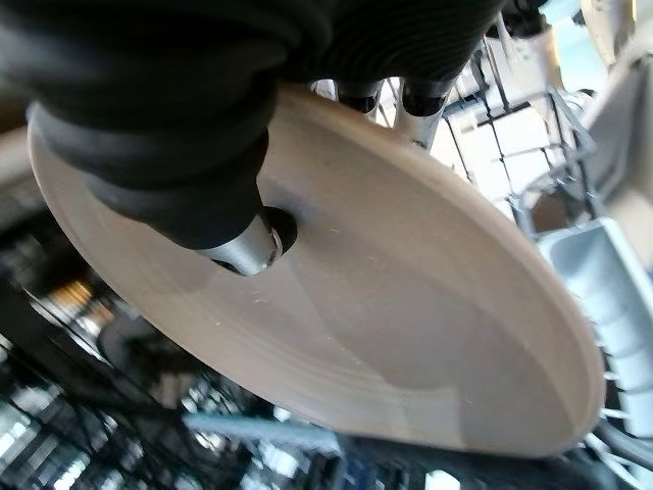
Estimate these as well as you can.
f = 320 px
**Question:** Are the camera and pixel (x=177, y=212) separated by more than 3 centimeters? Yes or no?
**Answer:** yes

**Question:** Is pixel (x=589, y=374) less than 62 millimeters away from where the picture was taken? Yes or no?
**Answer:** no

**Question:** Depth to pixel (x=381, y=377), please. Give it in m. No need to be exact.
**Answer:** It's about 0.19 meters away.

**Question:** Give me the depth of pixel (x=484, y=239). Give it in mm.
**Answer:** About 82 millimeters from the camera.

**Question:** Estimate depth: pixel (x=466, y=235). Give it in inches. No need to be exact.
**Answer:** 3 inches from the camera.

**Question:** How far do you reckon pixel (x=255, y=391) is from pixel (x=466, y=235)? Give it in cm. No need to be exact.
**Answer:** 21 centimeters or so.

